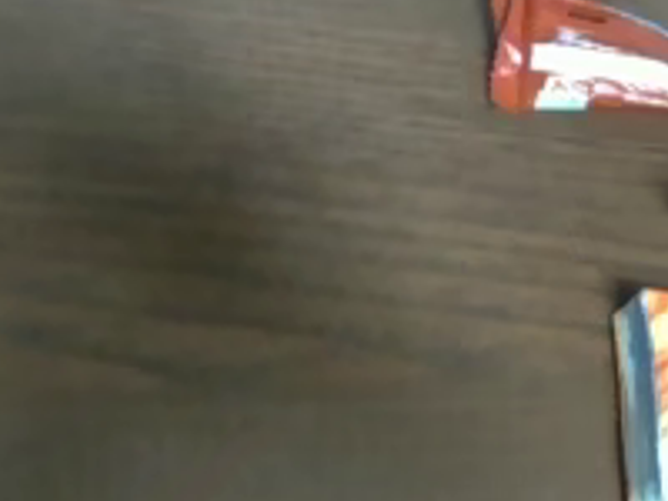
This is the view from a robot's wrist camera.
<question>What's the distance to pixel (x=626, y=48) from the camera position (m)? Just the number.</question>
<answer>0.390</answer>
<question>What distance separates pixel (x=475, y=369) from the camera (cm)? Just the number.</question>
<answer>35.2</answer>
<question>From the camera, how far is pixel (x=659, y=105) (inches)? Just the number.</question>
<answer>16.3</answer>
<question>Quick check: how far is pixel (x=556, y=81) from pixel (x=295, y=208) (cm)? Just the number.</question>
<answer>10.6</answer>
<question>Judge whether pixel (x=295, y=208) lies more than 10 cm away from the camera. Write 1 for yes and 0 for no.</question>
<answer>1</answer>
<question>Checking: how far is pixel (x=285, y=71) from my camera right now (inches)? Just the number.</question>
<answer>15.3</answer>
